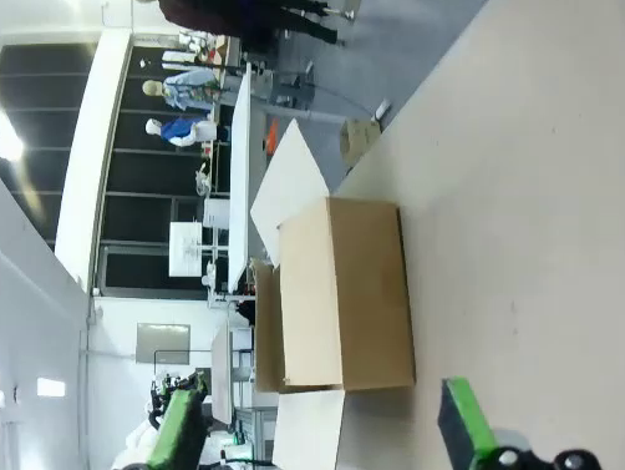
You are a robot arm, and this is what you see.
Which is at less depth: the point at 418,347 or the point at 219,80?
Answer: the point at 418,347
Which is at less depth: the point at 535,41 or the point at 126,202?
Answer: the point at 535,41
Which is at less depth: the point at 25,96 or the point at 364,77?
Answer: the point at 364,77
